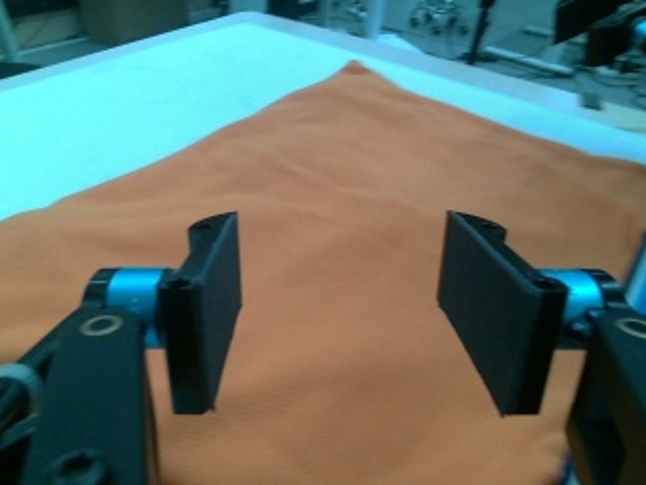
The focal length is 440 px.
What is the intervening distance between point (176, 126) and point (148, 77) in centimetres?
10.8

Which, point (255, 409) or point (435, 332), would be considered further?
point (435, 332)

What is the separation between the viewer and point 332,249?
0.25m

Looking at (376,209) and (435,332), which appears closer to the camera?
(435,332)

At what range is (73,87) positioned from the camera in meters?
0.39

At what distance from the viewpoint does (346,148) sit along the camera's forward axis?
0.34 meters

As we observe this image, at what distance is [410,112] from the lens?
37.6 centimetres

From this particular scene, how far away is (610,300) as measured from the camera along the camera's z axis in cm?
8.0

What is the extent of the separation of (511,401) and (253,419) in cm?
11.3

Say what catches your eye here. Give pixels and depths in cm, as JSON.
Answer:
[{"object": "cloth", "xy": [340, 182], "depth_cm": 30.3}]

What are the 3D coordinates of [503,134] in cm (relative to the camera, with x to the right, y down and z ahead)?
(15.2, -9.1, 37.7)

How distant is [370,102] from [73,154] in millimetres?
238

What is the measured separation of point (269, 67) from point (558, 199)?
0.31m

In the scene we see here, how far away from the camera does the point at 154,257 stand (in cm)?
23.2

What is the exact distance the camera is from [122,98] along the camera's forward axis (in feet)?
1.25

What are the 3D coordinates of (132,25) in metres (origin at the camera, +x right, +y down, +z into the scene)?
(-0.979, -1.114, 2.192)

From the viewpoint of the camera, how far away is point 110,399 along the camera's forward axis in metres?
0.06

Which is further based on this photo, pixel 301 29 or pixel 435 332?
pixel 301 29
